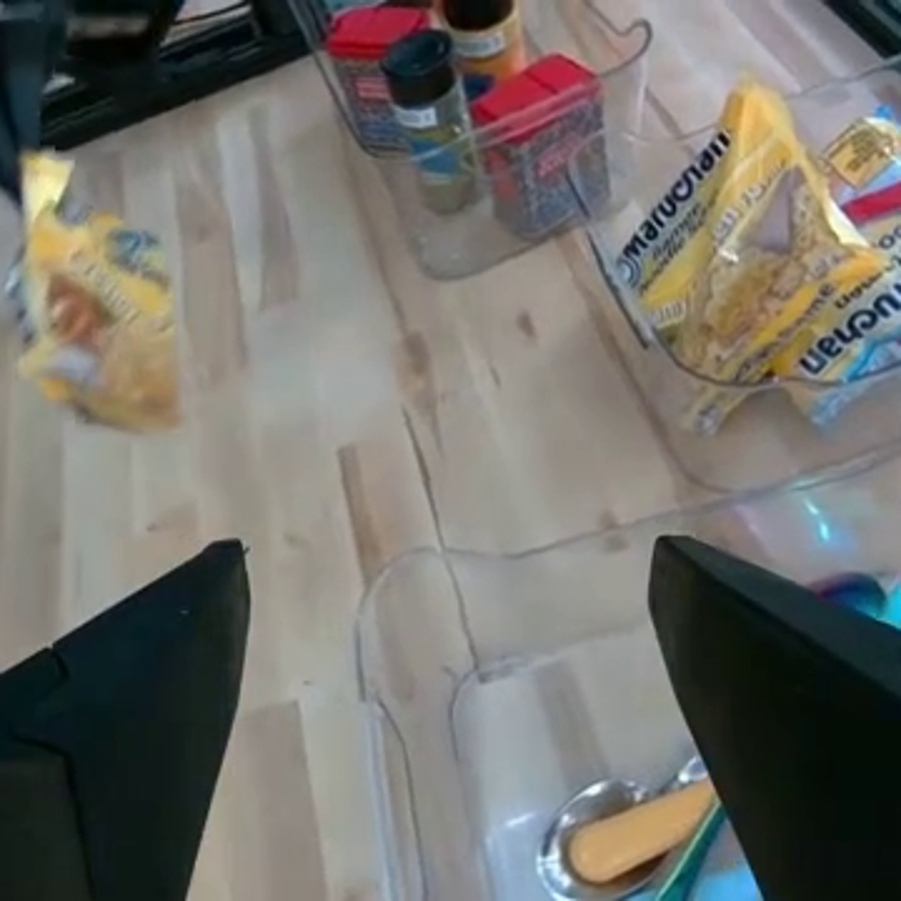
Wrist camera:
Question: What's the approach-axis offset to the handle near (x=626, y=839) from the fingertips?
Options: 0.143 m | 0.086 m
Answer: 0.143 m

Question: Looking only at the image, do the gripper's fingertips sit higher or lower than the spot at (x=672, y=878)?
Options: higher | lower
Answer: higher

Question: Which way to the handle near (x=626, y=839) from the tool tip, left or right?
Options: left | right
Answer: right

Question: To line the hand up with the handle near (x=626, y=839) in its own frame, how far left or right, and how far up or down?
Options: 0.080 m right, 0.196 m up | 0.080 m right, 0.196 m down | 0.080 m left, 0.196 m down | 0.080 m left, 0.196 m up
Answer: 0.080 m right, 0.196 m down

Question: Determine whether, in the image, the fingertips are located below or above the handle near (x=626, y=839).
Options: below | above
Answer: above

